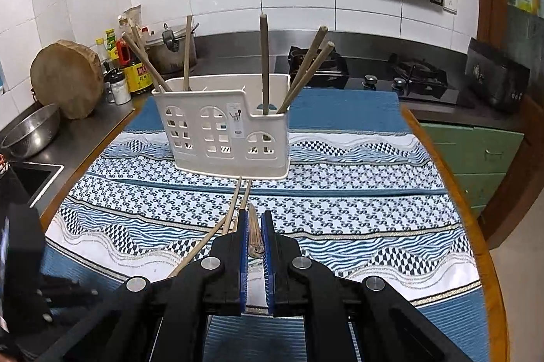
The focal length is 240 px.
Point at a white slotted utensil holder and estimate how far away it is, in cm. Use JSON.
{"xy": [218, 132], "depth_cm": 32.7}
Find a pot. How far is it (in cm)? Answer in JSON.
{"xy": [162, 57], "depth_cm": 87.6}
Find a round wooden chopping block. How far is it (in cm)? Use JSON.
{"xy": [65, 71], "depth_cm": 58.7}
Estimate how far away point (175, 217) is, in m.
0.321
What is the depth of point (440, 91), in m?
0.659
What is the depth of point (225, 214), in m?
0.321
